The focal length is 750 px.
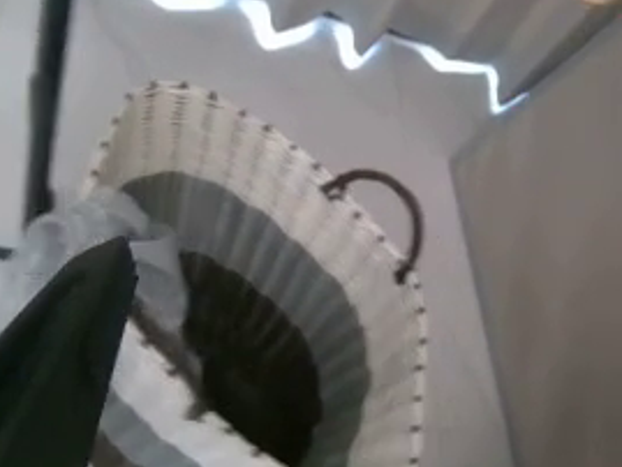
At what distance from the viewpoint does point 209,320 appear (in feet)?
3.851

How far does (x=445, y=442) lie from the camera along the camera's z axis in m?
1.304

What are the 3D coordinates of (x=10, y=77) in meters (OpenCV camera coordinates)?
(-0.508, -0.262, 1.323)

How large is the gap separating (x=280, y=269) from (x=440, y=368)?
46.7 centimetres

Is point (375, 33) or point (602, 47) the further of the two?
point (375, 33)

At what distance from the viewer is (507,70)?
1.766 metres

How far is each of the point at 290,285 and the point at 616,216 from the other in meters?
0.576

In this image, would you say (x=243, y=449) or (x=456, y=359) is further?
(x=456, y=359)

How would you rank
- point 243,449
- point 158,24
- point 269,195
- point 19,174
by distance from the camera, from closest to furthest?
point 243,449
point 269,195
point 19,174
point 158,24

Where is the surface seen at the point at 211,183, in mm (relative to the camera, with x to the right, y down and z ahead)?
(-130, -64, 1009)

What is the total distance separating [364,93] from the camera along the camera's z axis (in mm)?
1637

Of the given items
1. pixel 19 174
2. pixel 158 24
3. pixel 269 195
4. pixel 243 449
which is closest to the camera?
pixel 243 449

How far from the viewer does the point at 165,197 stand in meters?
1.016

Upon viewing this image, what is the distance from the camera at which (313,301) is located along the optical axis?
1.059 meters

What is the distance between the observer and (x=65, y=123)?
1.321 meters

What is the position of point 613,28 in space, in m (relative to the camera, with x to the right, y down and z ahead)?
(0.545, -0.367, 1.341)

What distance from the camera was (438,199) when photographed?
158.3 centimetres

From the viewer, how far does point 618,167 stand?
125.7 centimetres

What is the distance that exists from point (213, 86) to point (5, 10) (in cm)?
38.3

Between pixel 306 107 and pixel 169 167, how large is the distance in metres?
0.633

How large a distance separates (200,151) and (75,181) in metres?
0.396

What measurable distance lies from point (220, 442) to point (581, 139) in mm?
929

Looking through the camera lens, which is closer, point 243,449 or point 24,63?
point 243,449
